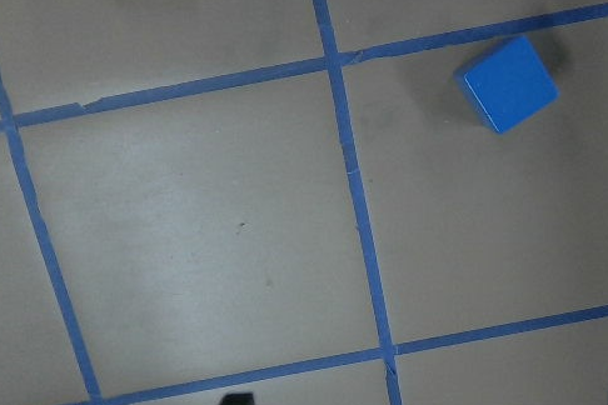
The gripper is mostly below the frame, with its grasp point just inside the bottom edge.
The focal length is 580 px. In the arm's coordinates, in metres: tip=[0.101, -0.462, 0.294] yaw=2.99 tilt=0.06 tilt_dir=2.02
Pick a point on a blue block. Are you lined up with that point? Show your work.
Blue block: at (506, 83)
Going straight down, the gripper lands at: (389, 206)
Gap right in the image ≈ 0.079 m
Gap up in the image ≈ 0.092 m
Image right, in the arm's axes = (cos(yaw), sin(yaw)) = (cos(2.99), sin(2.99)) = (-0.989, 0.151)
Image up, in the arm's axes = (-sin(yaw), cos(yaw)) = (-0.151, -0.989)
Move = gap right × image right + gap up × image up = 0.079 × (-0.989, 0.151) + 0.092 × (-0.151, -0.989) = (-0.092, -0.079) m
New position = tip + move = (0.101, -0.462) + (-0.092, -0.079) = (0.009, -0.541) m
Length of the move = √((-0.092)² + (-0.079)²) = 0.121 m
Lined up (within 0.02 m)? 0.121 ≥ 0.02, so no
